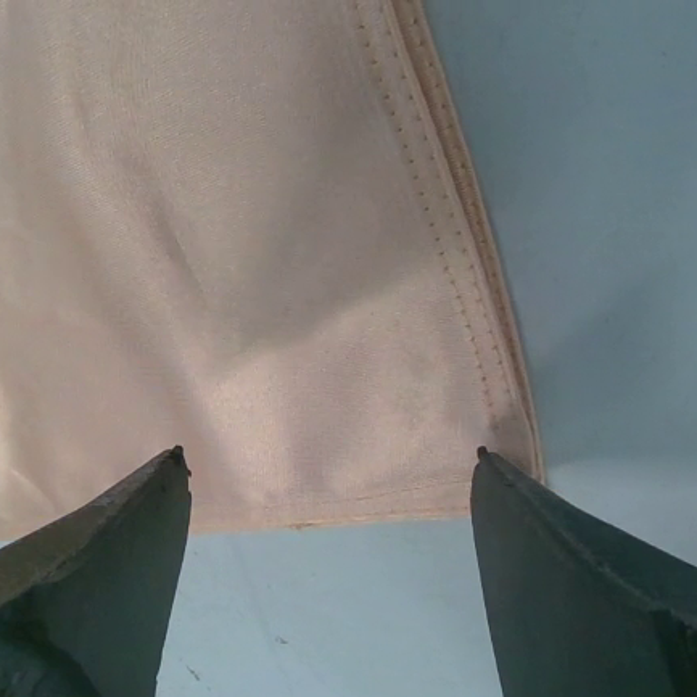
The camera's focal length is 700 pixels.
(1) Is the cloth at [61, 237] on the left or right of the gripper as seen in the photo?
Solution: Looks like left.
(2) The cloth: how far in front of the fingers, along the direction the hand points? [cm]
Solution: Roughly 5.3 centimeters.
